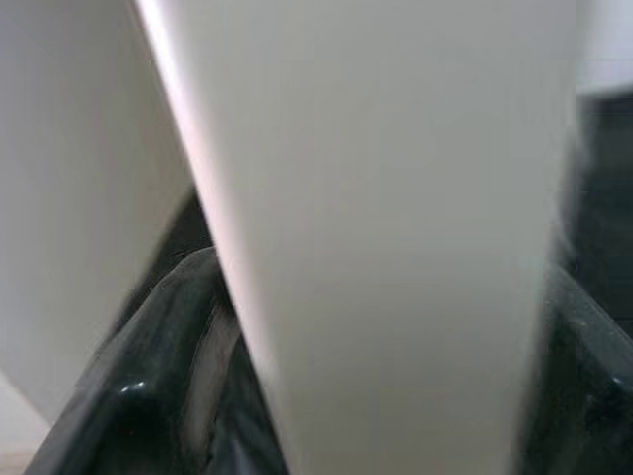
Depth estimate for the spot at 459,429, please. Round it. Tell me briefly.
Seen from the camera, the spot at 459,429 lies at a depth of 7 centimeters.
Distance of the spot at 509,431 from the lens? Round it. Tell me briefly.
From the lens, the spot at 509,431 is about 7 centimeters away.
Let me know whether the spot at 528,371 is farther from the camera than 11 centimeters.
nope
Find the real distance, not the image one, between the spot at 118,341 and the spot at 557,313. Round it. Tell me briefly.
distance from the spot at 118,341 to the spot at 557,313 is roughly 7 centimeters
